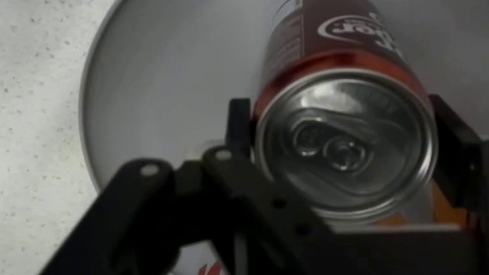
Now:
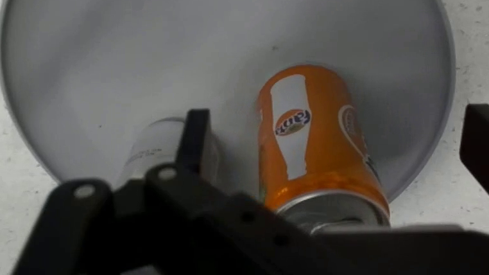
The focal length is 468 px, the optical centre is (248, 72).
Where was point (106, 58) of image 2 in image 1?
[189, 110]
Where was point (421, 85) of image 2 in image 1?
out of view
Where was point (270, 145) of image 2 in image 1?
moved
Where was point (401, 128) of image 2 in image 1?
out of view
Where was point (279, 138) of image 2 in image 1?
moved
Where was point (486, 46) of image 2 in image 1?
out of view
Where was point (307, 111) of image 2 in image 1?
moved
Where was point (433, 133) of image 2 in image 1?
out of view
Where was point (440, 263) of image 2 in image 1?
on the gripper
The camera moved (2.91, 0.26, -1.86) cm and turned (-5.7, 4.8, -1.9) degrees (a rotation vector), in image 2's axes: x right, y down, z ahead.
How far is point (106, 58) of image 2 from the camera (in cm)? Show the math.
In image 1: (189, 110)
Lens distortion: small
Without the rotation = (189, 110) rotated by (5.7, -4.8, 1.9) degrees = (148, 61)
Shift in x = 148 - 106 = 42 px
Pixels from centre = 148 - 248 = -100 px
Depth = (focal length * move right - pixels from centre * move ahead) / shift = (468 * 2.91 - (-100) * (-1.86)) / 42 = (1361.88 - 186) / 42 = 1175.88 / 42 = 28.0 cm
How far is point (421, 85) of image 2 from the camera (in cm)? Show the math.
In image 1: out of view, so can't triangulate
Estimated depth ≈ 27.5 cm
